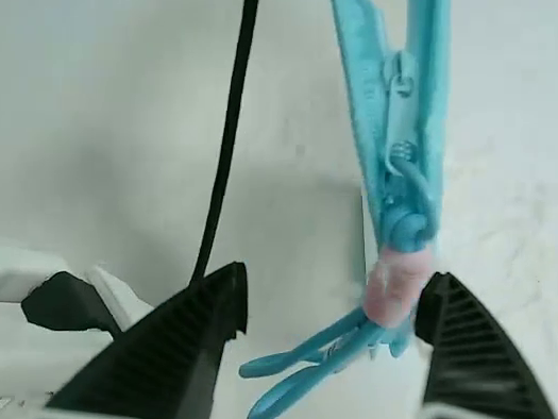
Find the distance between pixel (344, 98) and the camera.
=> Approx. 37.1 centimeters.
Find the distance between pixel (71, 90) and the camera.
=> Approx. 44.0 centimeters.
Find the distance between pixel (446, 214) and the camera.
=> Approx. 31.4 centimeters.
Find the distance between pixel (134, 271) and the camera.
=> Approx. 34.6 centimeters.
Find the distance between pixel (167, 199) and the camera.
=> Approx. 36.6 centimeters.
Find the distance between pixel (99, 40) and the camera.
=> Approx. 46.1 centimeters.
